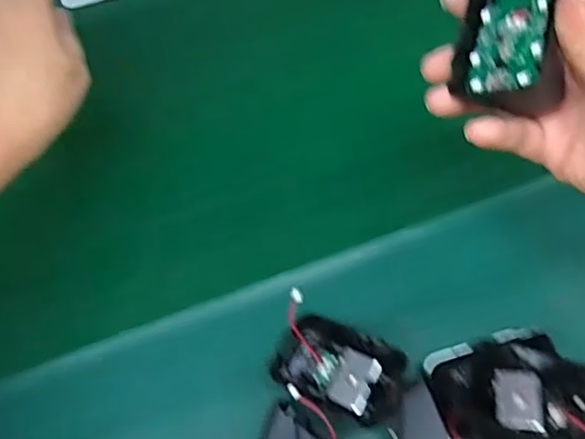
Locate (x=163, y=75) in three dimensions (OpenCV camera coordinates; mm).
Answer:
(-101, -115, 501)

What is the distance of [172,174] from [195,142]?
0.111 ft

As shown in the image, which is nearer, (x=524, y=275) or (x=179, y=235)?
(x=524, y=275)

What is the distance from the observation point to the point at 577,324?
1.249 ft

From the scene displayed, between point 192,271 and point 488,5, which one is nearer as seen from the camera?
point 488,5

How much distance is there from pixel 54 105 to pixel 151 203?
15.4cm

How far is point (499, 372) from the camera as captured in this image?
1.042 ft

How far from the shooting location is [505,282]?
1.326 feet

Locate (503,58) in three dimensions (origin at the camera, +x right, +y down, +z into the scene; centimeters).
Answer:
(8.7, -6.6, 24.7)

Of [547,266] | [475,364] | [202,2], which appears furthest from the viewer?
[202,2]

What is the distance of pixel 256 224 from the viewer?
1.721ft

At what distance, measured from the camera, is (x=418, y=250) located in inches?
16.48

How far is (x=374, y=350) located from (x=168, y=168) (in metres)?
0.237

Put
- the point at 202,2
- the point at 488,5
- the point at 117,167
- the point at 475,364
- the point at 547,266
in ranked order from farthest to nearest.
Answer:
the point at 202,2 → the point at 117,167 → the point at 547,266 → the point at 475,364 → the point at 488,5

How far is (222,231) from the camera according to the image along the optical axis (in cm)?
50.6

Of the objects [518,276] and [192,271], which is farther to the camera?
[192,271]

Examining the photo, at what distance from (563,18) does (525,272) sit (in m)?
0.211

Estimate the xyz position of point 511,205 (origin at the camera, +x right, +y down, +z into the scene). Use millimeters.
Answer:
(147, -9, 408)

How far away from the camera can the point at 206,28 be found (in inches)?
20.54

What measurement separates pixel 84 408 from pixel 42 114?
0.555 feet

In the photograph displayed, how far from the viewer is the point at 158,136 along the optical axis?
0.496 metres

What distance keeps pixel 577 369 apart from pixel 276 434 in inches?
6.00

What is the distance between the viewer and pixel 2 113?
1.047ft
